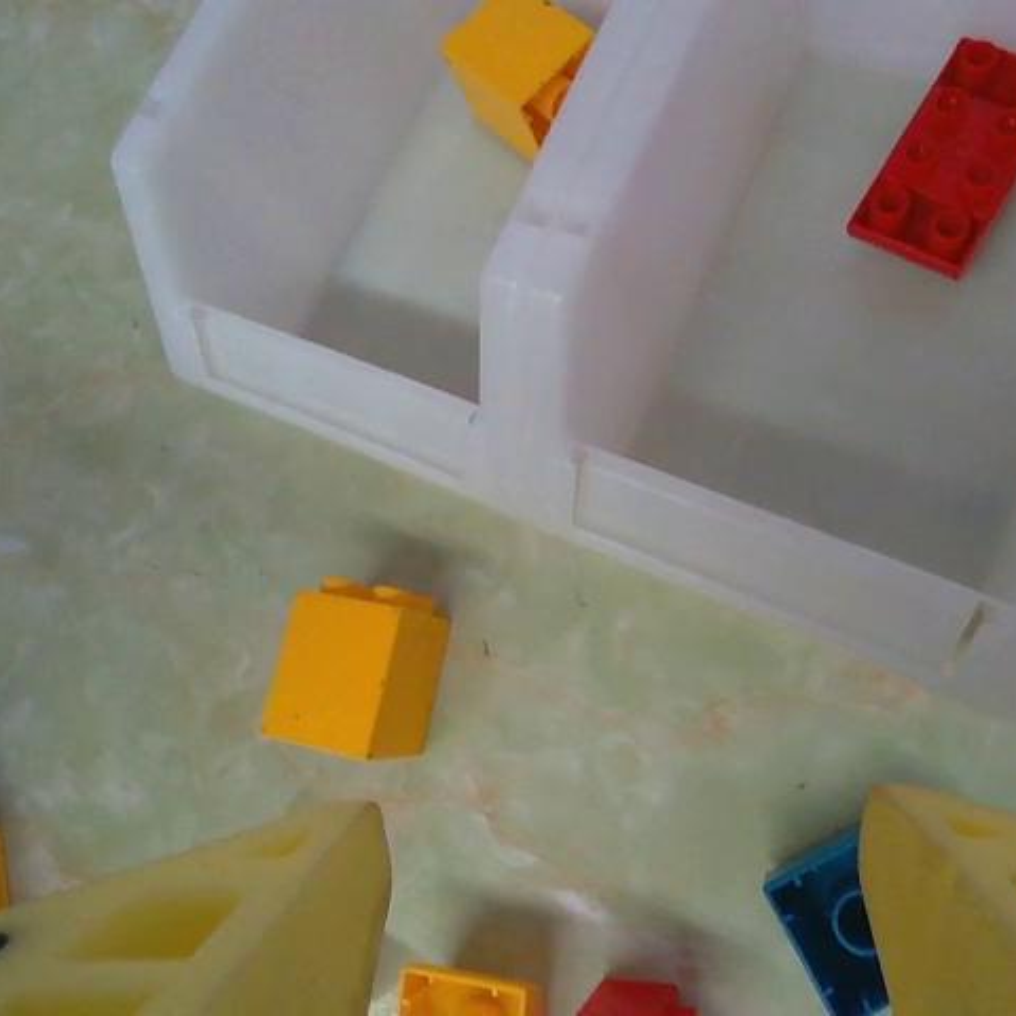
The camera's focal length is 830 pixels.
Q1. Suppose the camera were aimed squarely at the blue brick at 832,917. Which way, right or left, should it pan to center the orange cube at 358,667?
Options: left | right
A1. left

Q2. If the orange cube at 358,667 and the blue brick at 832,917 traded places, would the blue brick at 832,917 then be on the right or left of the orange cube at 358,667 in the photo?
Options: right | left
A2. left

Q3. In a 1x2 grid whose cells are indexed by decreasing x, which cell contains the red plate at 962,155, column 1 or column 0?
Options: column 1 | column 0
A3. column 0

